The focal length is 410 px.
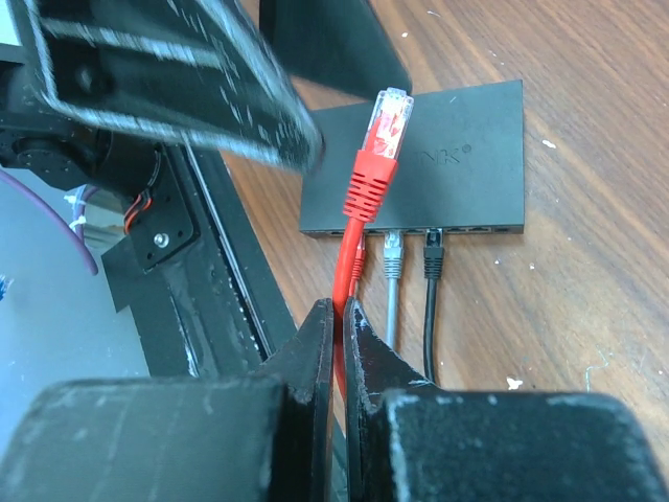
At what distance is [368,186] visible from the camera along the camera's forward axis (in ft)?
0.440

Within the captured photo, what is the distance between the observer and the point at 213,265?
1.201ft

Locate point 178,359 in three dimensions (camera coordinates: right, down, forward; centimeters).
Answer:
(-14.6, 9.0, 36.3)

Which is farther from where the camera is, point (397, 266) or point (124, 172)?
point (124, 172)

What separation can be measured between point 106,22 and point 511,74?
0.895ft

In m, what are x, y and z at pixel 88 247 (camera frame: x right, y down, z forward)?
(-0.269, -0.011, 0.430)

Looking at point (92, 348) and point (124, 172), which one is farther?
point (92, 348)

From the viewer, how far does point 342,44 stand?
168 mm

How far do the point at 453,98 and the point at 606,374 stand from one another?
20.2cm

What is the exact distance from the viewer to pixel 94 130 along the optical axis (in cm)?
31.4

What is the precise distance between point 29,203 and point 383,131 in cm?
52.1

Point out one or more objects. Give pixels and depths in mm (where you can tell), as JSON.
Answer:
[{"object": "bench", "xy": [585, 315], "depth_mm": 253}, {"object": "red cable", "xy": [348, 261]}, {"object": "switch", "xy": [461, 157], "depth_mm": 275}]

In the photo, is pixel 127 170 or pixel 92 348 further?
pixel 92 348

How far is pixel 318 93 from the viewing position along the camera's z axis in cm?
35.8

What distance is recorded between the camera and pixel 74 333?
0.418 metres

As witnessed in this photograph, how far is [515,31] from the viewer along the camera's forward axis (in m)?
0.302

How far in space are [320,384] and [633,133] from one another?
0.285 metres

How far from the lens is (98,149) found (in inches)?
13.09
